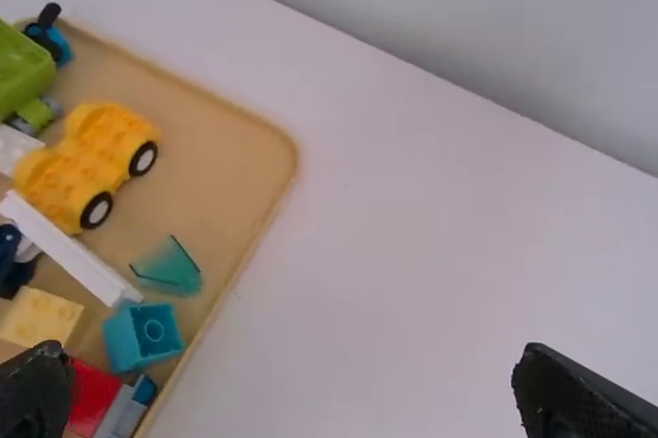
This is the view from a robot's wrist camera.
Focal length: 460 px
Suppose the planner flips the frame vertically. Which side, right or left, holds the white bar?
Left
Horizontally in the camera view, the space between the pale yellow block at (40,317) and the teal block at (142,335) lies on which side of the pale yellow block at (40,317), left or right?
Right
Wedging a spacer between the pale yellow block at (40,317) and the teal block at (142,335), should it be placed just right or left of the pale yellow block at (40,317) in the image?
Right
If the items were listed from top to bottom as they appear in the image, would the pale yellow block at (40,317) come before the white bar?
No
From the point of view of a person staring straight into this camera, is the white bar toward their right or left?
Right
